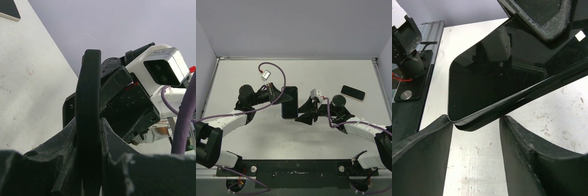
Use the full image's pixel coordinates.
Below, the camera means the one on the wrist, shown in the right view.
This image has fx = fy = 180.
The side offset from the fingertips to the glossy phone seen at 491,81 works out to 1.1 centimeters right.
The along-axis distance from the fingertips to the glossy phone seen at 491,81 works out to 0.6 centimeters.
